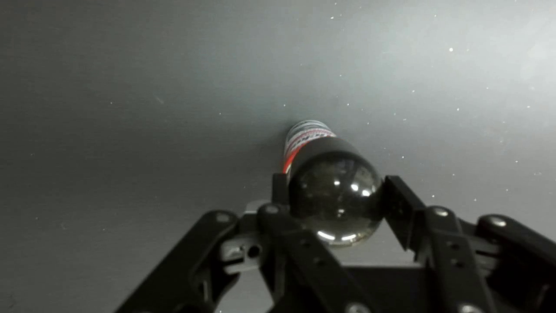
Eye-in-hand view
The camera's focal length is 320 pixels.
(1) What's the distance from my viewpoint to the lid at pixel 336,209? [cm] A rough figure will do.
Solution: 15 cm or so.
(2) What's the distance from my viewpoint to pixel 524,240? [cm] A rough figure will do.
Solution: 11 cm or so.
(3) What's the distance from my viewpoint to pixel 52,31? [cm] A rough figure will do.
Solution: 32 cm or so.
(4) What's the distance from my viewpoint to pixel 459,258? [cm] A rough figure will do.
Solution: 9 cm or so.
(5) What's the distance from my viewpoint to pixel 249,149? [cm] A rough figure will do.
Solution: 34 cm or so.
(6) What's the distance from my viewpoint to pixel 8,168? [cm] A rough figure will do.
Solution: 35 cm or so.
